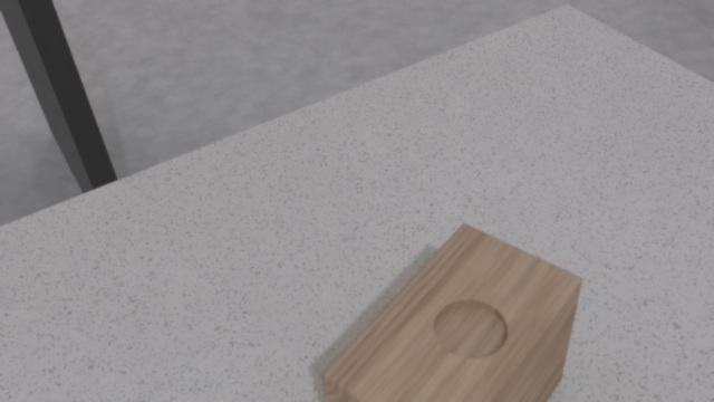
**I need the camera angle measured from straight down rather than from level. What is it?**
48°

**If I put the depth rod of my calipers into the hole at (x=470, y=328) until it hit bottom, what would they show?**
0.4 centimeters

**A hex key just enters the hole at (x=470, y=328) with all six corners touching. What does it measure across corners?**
2.3 centimeters

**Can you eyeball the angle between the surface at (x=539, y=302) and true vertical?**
90°

